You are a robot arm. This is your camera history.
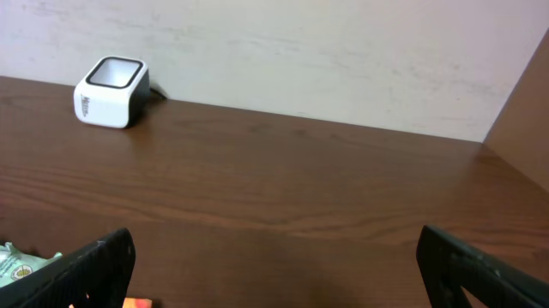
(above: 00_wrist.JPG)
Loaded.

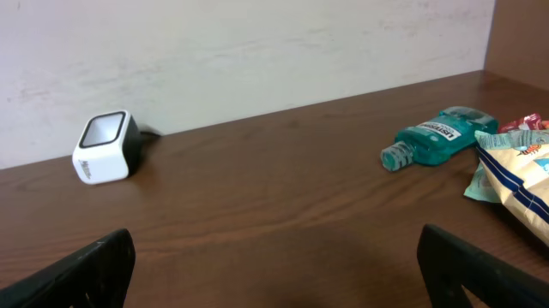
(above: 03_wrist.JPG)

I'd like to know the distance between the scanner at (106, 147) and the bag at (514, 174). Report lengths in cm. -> 52.8 cm
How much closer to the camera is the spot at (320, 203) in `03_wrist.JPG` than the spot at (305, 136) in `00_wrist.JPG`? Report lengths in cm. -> 18.6 cm
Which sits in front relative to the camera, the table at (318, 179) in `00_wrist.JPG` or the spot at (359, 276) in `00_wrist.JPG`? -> The spot at (359, 276) in `00_wrist.JPG`
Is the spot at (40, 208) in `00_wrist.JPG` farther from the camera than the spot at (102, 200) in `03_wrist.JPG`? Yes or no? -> No
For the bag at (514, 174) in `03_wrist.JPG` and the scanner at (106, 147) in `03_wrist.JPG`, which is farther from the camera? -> The scanner
